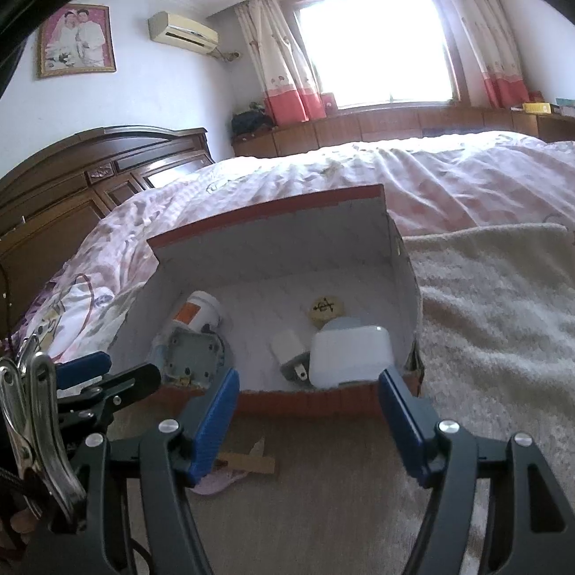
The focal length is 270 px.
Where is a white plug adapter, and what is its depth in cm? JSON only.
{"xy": [289, 354], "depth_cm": 19.0}
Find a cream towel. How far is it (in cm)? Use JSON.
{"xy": [517, 319], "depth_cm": 17.9}
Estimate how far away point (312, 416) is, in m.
0.173
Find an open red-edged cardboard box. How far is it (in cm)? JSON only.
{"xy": [274, 239], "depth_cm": 27.0}
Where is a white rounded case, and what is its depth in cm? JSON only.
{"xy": [351, 358], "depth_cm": 16.5}
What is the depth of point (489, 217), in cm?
27.4
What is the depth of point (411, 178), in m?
0.401
